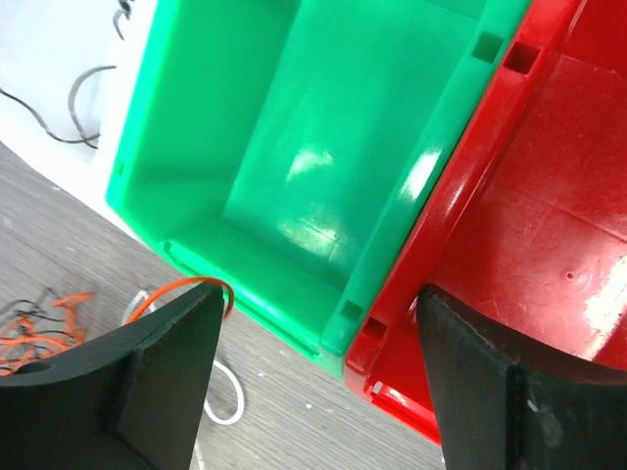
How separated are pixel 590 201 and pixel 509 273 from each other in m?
0.043

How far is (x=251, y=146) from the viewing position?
9.12 inches

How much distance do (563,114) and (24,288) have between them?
39.2 cm

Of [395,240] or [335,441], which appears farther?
[335,441]

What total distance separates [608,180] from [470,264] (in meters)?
0.064

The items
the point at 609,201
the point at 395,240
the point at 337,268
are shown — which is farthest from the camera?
the point at 337,268

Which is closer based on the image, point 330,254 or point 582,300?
point 582,300

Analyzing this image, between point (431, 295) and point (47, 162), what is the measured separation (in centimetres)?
24.5

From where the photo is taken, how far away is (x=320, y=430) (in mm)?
246

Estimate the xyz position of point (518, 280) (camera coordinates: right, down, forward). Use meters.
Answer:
(0.091, 0.020, 0.184)

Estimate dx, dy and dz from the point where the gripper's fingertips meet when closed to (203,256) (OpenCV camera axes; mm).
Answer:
(-53, -10, 51)

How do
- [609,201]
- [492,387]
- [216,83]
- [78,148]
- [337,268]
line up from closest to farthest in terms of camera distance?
[492,387]
[609,201]
[216,83]
[337,268]
[78,148]

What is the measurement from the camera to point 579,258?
17.3 centimetres

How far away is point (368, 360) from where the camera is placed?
13.6cm

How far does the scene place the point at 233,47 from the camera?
19.2 cm

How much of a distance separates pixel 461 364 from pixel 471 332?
0.011 meters

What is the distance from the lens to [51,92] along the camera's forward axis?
0.268m

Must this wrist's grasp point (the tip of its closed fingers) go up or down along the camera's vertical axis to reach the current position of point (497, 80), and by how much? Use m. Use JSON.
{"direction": "up", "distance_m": 0.060}

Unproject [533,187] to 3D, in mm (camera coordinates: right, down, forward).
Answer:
(94, -20, 177)

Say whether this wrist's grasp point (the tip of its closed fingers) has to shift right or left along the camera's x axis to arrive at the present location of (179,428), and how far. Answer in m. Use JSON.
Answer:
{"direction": "left", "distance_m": 0.035}

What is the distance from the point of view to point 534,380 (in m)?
0.066

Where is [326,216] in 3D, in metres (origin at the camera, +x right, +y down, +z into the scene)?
(0.007, -0.009, 0.218)

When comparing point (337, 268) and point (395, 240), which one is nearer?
point (395, 240)

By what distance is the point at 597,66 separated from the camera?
0.531ft

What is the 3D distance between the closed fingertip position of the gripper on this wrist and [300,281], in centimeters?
6.4

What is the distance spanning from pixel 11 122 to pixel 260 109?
0.154 metres

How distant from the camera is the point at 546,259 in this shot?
178 millimetres
